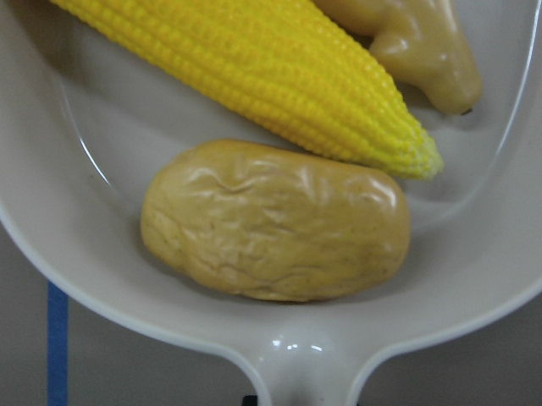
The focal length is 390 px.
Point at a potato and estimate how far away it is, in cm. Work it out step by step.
Position in the image: (260, 222)
Edges: (145, 197), (405, 254)
Size in the image = sqrt((405 - 145)**2 + (254 - 197)**2) = 266 px
Physical size ~ 9.2 cm
Depth = focal length * physical size / size in the image = 390 * 9.2 / 266 = 13.5 cm
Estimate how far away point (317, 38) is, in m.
0.141
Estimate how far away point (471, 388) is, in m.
0.198
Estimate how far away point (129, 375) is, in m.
0.199
